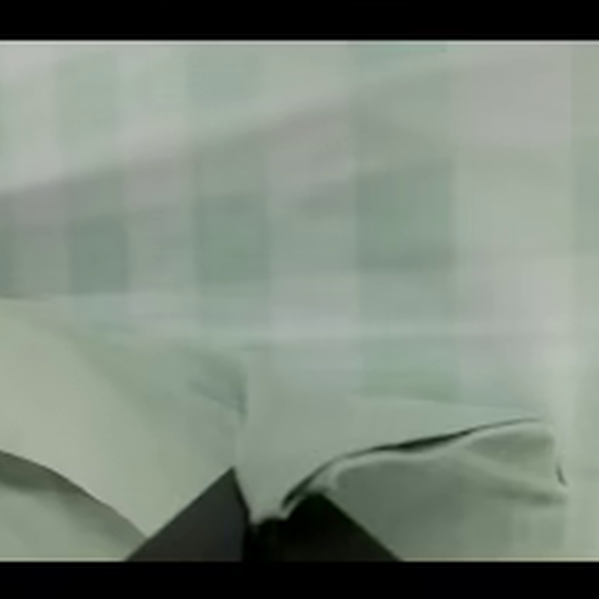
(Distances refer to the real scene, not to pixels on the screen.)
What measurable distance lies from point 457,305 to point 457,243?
0.074 feet

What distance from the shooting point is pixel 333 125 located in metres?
0.283

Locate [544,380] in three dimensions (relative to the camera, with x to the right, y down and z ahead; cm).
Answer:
(8.5, 2.8, 25.4)

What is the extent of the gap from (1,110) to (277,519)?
294 millimetres

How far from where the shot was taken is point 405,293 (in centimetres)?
27.2

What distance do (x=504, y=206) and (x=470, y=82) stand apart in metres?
0.046

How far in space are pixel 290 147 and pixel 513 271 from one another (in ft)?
0.329

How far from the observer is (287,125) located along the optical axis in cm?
29.1

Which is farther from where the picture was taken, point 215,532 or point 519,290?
point 519,290

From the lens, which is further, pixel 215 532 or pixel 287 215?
pixel 287 215

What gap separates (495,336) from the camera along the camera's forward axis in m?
0.261

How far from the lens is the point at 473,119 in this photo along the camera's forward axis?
261 millimetres

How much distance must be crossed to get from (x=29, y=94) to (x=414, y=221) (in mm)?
211

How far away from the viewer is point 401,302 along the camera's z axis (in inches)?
10.73

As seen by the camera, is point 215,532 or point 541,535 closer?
point 215,532

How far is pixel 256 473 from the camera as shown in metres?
0.179

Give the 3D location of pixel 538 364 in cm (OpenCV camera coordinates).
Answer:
(8.3, 2.3, 25.4)

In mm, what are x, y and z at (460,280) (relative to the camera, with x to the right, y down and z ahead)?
(59, -7, 265)

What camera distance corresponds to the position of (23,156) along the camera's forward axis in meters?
0.358

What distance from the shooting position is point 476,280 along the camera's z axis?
26.2 cm

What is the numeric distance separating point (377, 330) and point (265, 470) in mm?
110
